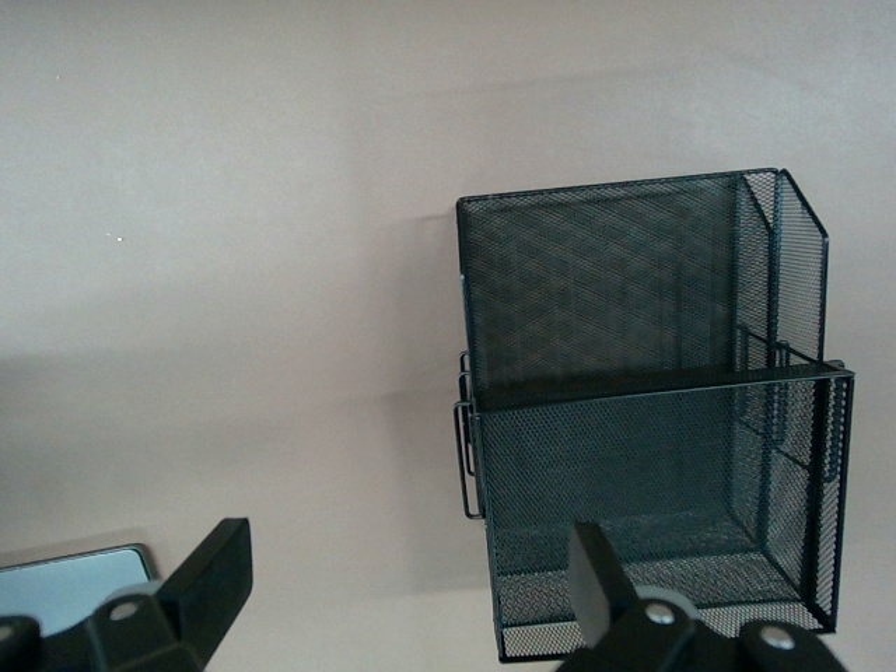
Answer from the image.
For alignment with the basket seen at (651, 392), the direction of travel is right.
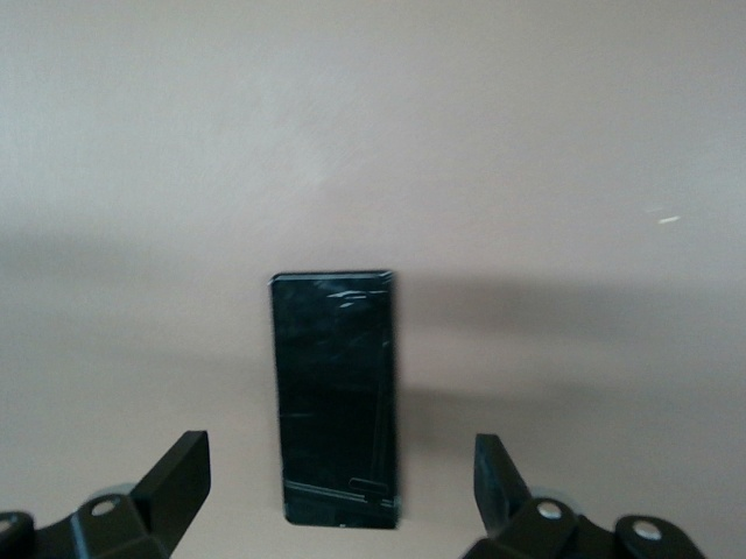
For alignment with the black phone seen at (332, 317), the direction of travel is left.
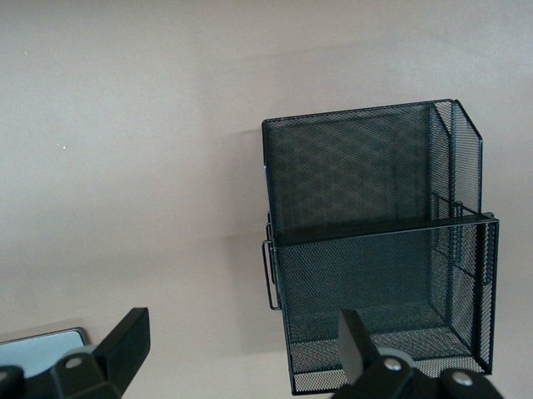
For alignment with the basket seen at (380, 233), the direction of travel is right.
